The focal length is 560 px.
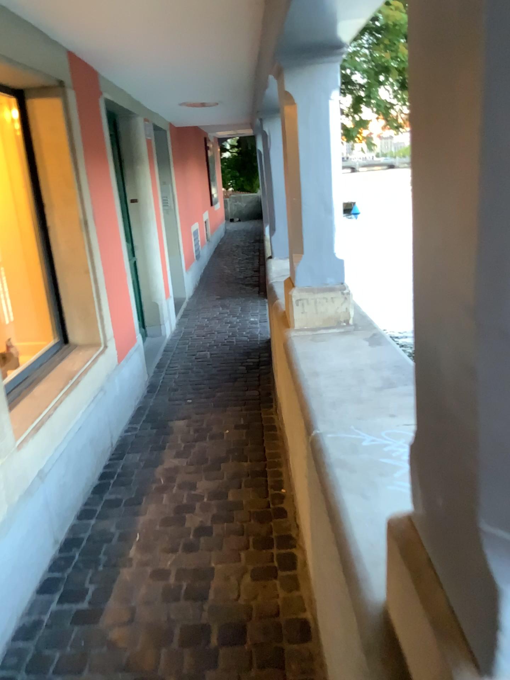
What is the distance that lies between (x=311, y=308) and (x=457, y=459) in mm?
1896

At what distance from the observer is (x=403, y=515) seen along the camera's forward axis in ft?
2.88

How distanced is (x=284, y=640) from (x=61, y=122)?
2.55 m

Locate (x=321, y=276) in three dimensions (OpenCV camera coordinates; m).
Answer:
(0.30, -0.25, 2.46)

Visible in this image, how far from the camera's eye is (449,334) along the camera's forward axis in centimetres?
58

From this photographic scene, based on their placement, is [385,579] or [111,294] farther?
[111,294]

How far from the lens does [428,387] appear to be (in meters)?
0.68

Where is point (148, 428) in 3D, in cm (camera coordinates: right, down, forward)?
(-62, 56, 334)

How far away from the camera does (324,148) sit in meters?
2.31

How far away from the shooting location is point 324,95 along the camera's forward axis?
7.29 ft

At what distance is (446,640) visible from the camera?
639 mm

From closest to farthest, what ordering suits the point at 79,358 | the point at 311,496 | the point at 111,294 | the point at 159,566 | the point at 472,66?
the point at 472,66, the point at 311,496, the point at 159,566, the point at 79,358, the point at 111,294

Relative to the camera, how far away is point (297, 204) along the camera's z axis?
7.93ft

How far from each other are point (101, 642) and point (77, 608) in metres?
0.20

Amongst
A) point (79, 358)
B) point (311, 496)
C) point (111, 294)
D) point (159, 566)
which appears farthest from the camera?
point (111, 294)

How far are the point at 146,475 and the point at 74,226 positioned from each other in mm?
1384

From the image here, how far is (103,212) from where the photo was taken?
3318 mm

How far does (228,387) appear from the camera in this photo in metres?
3.87

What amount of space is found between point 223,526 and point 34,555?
0.73m

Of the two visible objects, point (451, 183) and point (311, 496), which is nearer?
point (451, 183)

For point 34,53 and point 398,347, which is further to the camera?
point 34,53

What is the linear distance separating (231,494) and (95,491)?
0.66 m

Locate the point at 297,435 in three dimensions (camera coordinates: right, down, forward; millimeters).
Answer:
(147, 348, 1896)
